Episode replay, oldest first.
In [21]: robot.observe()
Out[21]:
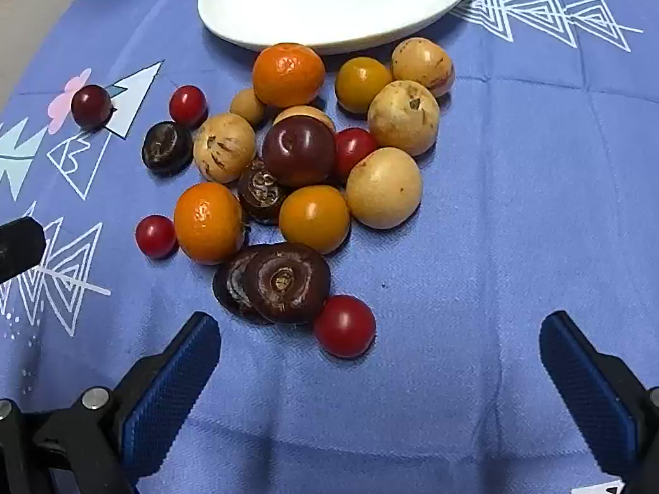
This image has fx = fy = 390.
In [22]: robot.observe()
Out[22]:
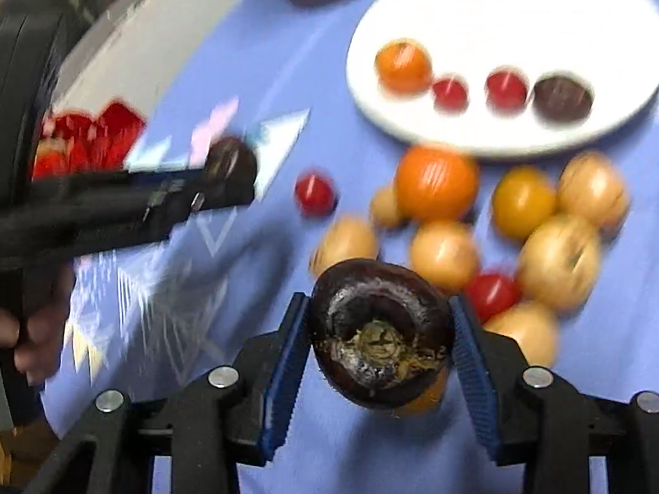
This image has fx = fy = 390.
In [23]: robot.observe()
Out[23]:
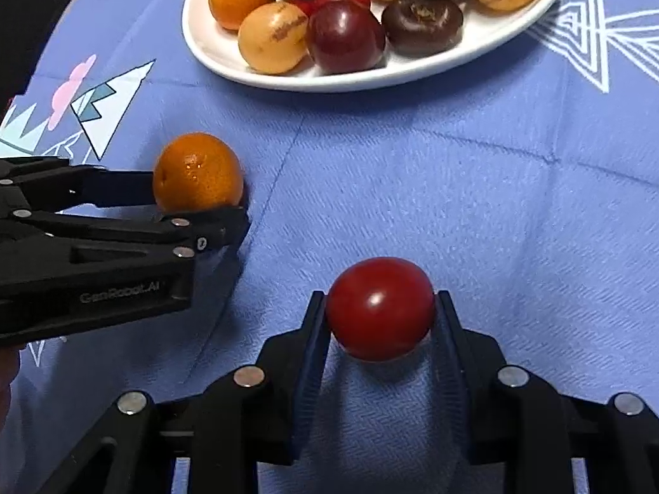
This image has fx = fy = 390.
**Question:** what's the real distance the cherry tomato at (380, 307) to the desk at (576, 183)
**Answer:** 0.12 meters

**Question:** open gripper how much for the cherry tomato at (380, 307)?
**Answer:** 0.03 meters

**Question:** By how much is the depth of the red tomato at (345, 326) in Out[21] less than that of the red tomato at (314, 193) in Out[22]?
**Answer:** 0.08 meters

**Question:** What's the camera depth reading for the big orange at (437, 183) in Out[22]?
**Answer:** 0.20 meters

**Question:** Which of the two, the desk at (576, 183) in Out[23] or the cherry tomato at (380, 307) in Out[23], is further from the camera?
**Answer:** the desk

